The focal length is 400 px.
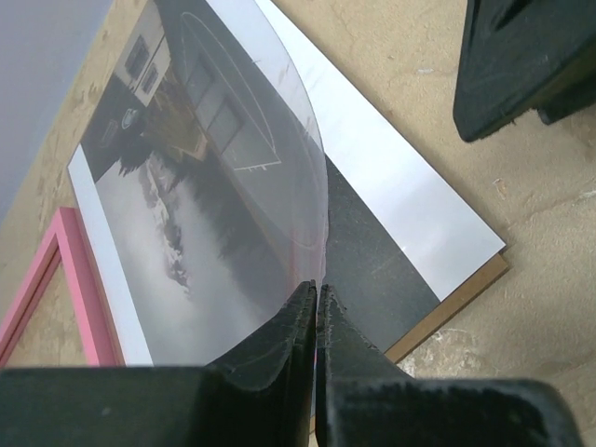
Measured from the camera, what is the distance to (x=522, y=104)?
0.099m

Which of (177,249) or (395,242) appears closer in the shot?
(395,242)

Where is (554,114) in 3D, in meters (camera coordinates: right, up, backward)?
(0.091, 0.039, -0.133)

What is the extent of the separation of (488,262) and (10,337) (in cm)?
62.2

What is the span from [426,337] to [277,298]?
9.6 cm

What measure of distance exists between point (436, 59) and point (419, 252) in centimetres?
9.6

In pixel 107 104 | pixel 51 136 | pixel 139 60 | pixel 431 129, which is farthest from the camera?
pixel 51 136

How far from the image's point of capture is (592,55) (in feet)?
0.260

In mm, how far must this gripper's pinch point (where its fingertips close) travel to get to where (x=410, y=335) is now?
62

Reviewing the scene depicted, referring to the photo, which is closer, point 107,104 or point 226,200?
point 226,200

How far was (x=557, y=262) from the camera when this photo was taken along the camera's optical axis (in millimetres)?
146

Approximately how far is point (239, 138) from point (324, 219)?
3.96 inches

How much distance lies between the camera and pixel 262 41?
0.278 meters

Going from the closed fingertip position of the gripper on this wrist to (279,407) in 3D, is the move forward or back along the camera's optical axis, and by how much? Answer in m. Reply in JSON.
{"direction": "back", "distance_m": 0.094}

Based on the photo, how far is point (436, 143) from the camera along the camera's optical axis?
0.186 m

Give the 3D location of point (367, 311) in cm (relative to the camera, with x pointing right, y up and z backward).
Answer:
(3.5, -4.4, -19.9)

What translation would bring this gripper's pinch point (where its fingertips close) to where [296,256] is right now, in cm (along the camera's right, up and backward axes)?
(-0.8, 0.6, -8.7)

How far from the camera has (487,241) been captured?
6.40 inches

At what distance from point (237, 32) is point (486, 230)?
23.5cm

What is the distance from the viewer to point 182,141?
33.5cm

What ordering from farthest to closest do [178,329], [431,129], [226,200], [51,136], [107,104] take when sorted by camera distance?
[51,136]
[107,104]
[178,329]
[226,200]
[431,129]

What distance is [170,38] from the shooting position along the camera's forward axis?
14.47 inches

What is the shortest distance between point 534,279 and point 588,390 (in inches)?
1.72

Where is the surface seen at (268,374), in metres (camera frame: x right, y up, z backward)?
(-0.005, -0.026, -0.070)

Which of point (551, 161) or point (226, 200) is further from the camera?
point (226, 200)

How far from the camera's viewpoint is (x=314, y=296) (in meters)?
0.127

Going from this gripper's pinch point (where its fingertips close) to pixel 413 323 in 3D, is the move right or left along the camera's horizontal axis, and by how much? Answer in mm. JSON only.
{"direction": "right", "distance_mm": 45}
